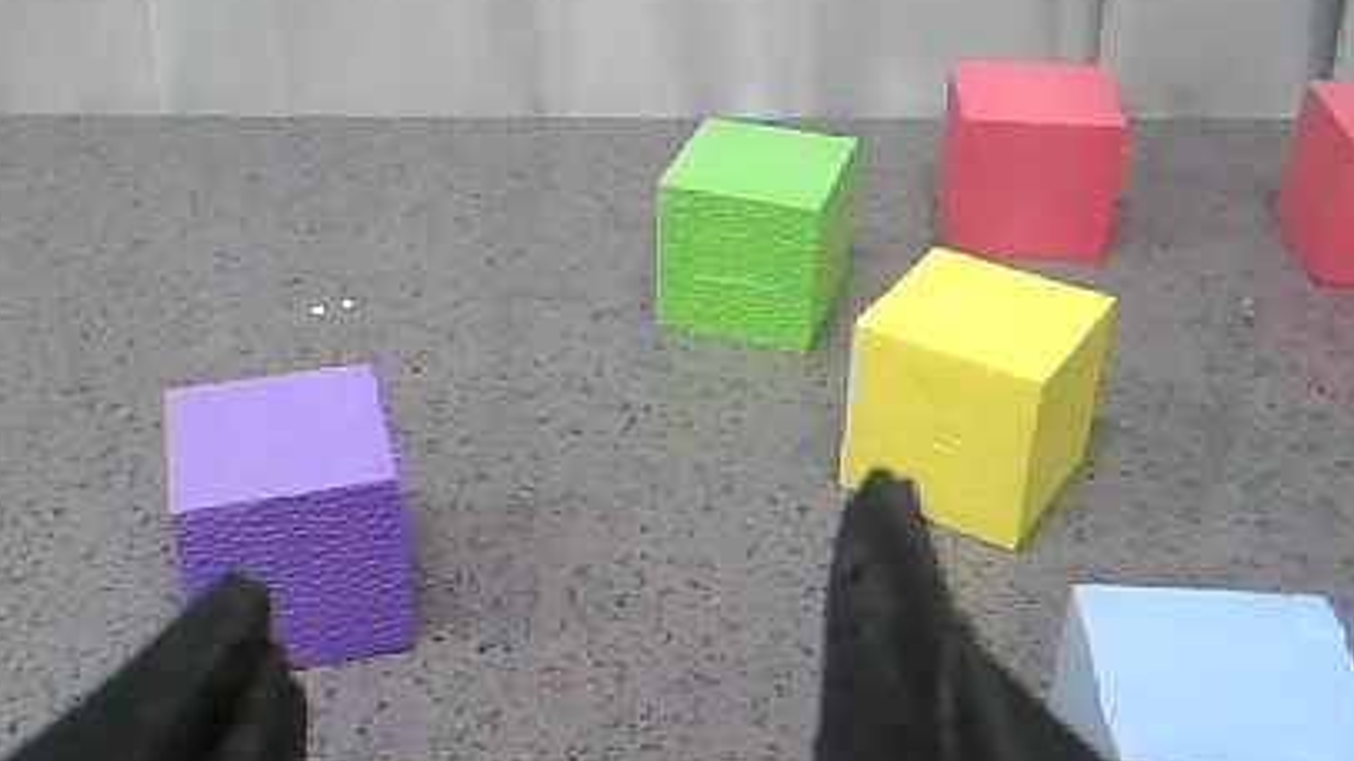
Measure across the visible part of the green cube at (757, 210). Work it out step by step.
True size ~ 8.1 cm
Endpoints: (738, 338), (770, 127)
Apparent size = sqrt((770 - 738)**2 + (338 - 127)**2) = 213 px
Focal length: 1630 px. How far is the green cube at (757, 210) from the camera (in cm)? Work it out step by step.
Distance = focal length * true size / apparent size = 1630 * 8.1 / 213 = 62.0 cm
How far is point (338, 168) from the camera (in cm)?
73.7
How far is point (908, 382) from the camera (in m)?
0.496
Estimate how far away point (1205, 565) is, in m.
0.498
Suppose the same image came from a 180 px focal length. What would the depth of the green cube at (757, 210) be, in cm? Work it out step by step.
Distance = focal length * true size / apparent size = 180 * 8.1 / 213 = 6.8 cm
